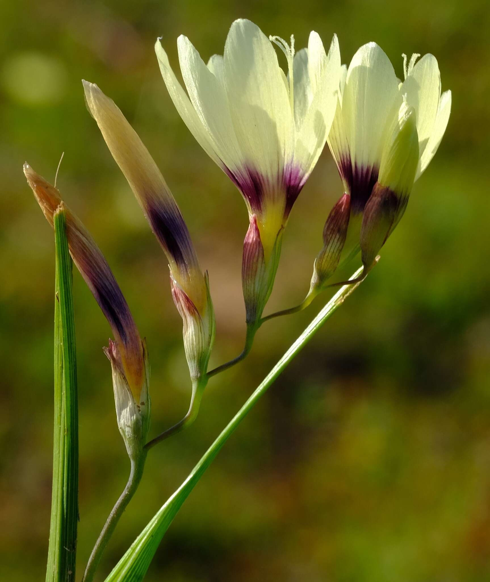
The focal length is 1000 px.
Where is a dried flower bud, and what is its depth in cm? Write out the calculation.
Location: (114, 315)
Opposite edges: (26, 163), (144, 440)
Size in the image = sqrt((144 - 26)**2 + (440 - 163)**2) = 301 px
Physical size ~ 3.7 cm
Depth = focal length * physical size / size in the image = 1000 * 3.7 / 301 = 12.3 cm
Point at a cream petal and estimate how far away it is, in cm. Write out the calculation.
Location: (257, 100)
Opposite edges: (241, 20), (275, 183)
Size in the image = sqrt((275 - 241)**2 + (183 - 20)**2) = 167 px
Physical size ~ 2.1 cm
Depth = focal length * physical size / size in the image = 1000 * 2.1 / 167 = 12.6 cm
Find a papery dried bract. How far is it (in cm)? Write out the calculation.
Location: (128, 404)
Opposite edges: (113, 342), (139, 454)
Size in the image = sqrt((139 - 113)**2 + (454 - 342)**2) = 115 px
Physical size ~ 1.4 cm
Depth = focal length * physical size / size in the image = 1000 * 1.4 / 115 = 12.2 cm
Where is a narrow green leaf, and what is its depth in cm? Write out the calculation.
Location: (57, 453)
Opposite edges: (55, 581), (57, 259)
Size in the image = sqrt((57 - 55)**2 + (581 - 259)**2) = 322 px
Physical size ~ 3.7 cm
Depth = focal length * physical size / size in the image = 1000 * 3.7 / 322 = 11.5 cm
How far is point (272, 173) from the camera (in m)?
0.126
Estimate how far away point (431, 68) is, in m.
0.125
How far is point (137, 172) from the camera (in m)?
0.122
